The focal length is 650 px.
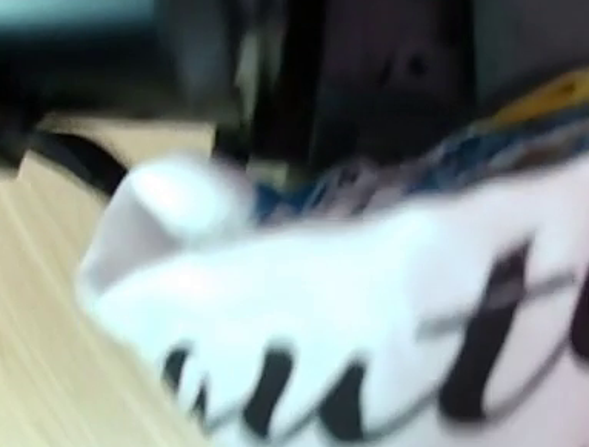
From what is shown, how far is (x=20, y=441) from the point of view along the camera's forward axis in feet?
0.705

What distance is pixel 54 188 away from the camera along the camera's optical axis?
218 mm

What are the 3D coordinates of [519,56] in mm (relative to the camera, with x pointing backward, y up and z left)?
(-70, 19, -25)

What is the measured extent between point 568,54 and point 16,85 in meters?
0.075

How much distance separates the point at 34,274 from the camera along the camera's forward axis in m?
0.218

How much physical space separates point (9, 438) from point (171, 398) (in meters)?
0.083

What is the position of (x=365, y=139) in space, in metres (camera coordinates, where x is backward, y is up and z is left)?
(-0.083, 0.011, -0.009)

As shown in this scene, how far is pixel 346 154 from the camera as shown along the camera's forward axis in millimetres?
88

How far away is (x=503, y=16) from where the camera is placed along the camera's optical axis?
7.2cm

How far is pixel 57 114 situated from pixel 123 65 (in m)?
0.019

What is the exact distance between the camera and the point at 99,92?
8.6cm

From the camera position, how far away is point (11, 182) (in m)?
0.229

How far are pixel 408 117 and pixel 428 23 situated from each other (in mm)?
12

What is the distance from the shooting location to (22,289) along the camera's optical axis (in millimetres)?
220

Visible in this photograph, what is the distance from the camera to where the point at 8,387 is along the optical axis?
219 mm

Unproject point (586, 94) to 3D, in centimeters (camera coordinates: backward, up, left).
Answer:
(-8.2, 1.8, -4.0)

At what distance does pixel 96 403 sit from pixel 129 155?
0.266ft
